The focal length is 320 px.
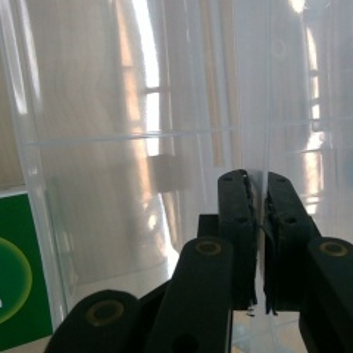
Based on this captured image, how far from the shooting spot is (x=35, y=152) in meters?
0.254

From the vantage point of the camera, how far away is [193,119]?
255mm

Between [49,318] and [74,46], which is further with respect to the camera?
[74,46]

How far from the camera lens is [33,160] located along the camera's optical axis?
0.834 ft

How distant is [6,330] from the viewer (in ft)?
0.631

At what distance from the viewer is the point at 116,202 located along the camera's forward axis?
258mm

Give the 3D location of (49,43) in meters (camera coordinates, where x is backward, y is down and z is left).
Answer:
(-0.248, -0.097, 0.091)

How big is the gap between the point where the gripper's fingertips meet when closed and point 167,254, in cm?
16.6

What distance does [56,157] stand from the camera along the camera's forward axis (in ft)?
0.836

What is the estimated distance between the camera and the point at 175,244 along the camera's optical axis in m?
0.262

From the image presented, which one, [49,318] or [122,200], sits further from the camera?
[122,200]

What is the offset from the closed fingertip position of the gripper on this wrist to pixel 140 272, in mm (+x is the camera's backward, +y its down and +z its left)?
(-153, 71, 53)

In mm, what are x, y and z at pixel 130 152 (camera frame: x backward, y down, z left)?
(-257, -19, 35)

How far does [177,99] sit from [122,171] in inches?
2.77

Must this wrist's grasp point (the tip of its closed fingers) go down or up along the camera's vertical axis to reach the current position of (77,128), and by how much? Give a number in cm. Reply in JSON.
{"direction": "up", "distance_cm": 4.2}

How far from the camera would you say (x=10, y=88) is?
24.9 centimetres

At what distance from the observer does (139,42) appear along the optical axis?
0.819ft

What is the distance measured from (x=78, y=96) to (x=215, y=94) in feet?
0.340

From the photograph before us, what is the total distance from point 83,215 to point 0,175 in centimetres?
6.5

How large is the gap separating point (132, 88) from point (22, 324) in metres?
0.171

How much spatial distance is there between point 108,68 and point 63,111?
0.046 m

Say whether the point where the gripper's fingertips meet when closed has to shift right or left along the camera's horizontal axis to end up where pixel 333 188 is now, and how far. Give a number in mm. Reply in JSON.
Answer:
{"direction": "right", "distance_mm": 113}

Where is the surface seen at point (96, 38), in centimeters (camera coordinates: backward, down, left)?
(-25.0, -10.3, 5.9)

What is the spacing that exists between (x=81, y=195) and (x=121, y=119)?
0.213 ft

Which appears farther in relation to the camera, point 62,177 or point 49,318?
point 62,177
